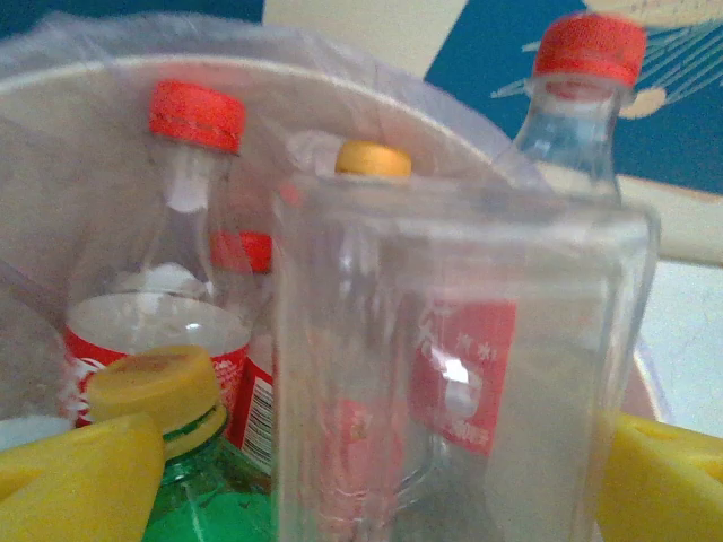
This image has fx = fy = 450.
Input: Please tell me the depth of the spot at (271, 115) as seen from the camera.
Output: Roughly 171 mm.
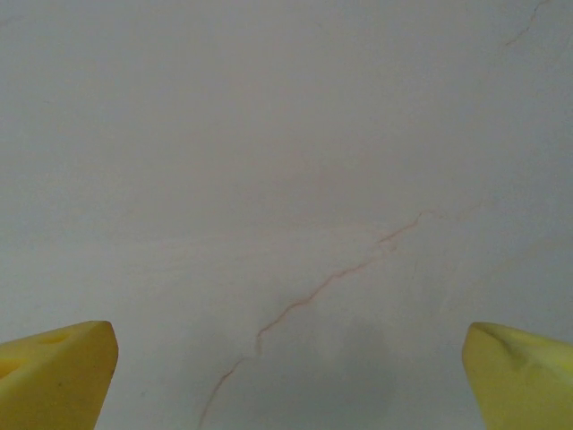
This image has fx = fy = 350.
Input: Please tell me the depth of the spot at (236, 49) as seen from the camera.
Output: Roughly 209 mm.
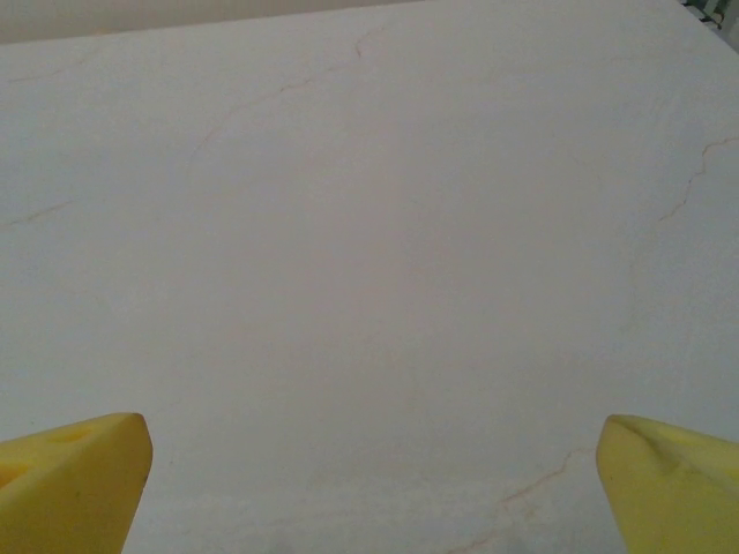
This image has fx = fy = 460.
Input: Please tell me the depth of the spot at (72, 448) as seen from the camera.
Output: Roughly 75 mm.
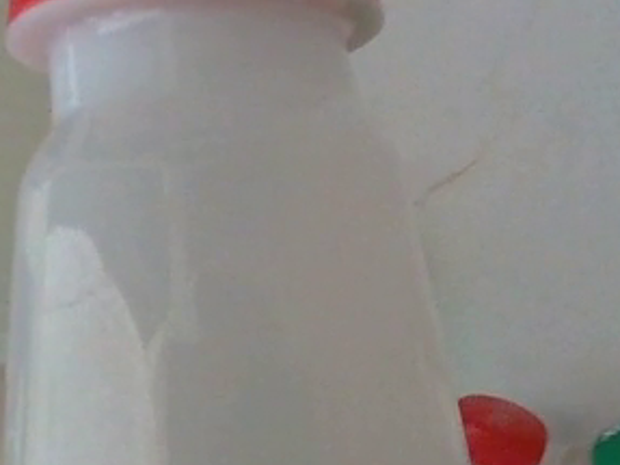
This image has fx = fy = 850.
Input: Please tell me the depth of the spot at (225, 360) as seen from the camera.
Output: Roughly 63 mm.
